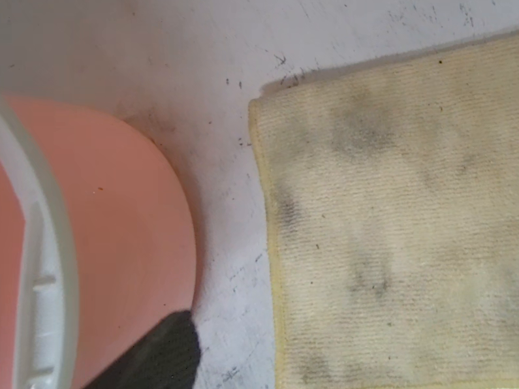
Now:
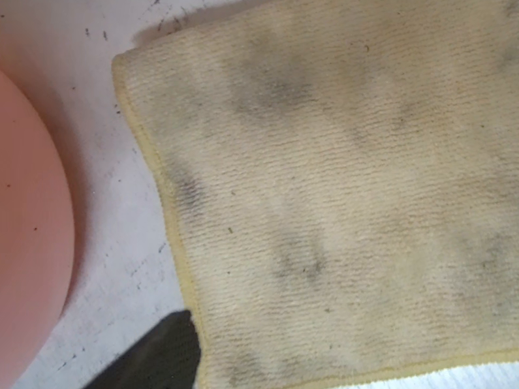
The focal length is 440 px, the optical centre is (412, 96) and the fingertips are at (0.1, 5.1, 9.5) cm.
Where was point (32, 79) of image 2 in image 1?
[182, 114]
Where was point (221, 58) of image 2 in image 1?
[329, 107]
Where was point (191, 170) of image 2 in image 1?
[293, 194]
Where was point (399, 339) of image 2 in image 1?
[448, 357]
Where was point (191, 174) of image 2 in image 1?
[292, 197]
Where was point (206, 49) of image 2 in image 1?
[320, 99]
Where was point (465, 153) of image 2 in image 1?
[514, 199]
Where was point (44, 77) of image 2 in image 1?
[188, 113]
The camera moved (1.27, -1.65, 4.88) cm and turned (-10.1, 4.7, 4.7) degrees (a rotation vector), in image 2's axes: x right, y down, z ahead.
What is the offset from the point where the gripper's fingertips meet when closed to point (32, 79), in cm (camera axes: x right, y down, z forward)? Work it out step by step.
Same point in image 1: (182, 114)
Lens distortion: small
Corrected for the turn = (182, 114) rotated by (10.1, -4.7, -4.7) degrees = (132, 57)
Disparity in x = 132 − 32 = 100 px
Pixels from centre = 132 − 412 = -280 px
Depth = (focal length × move right − pixels from centre × move ahead) / disparity = (440 × 1.27 − (-280) × 4.88) / 100 = (558.8 − (-1366.4)) / 100 = 1925.2 / 100 = 19.3 cm
Right of the camera = (x − centre x) × depth / focal length = (32 − 412) × 19.3 / 440 = -16.7 cm
Down from the camera = (y − centre y) × depth / focal length = (79 − 96) × 19.3 / 440 = -0.7 cm
From the fingertips = (right, down, depth) − fingertips = (-16.7, -0.7, 19.3) − (0.1, 5.1, 9.5) = (-16.8, -5.8, 9.8) cm
Would the fingertips close on that exact spot? no
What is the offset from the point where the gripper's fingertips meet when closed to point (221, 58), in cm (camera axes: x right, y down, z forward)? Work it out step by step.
Same point in image 1: (329, 107)
Lens distortion: small
Corrected for the turn = (329, 107) rotated by (10.1, -4.7, -4.7) degrees = (288, 37)
Disparity in x = 288 − 221 = 67 px
Pixels from centre = 288 − 412 = -124 px
Depth = (focal length × move right − pixels from centre × move ahead) / disparity = (440 × 1.27 − (-124) × 4.88) / 67 = (558.8 − (-605.12)) / 67 = 1163.92 / 67 = 17.4 cm
Right of the camera = (x − centre x) × depth / focal length = (221 − 412) × 17.4 / 440 = -7.6 cm
Down from the camera = (y − centre y) × depth / focal length = (58 − 96) × 17.4 / 440 = -1.5 cm
From the fingertips = (right, down, depth) − fingertips = (-7.6, -1.5, 17.4) − (0.1, 5.1, 9.5) = (-7.7, -6.6, 7.9) cm
Would the fingertips close on that exact spot? no
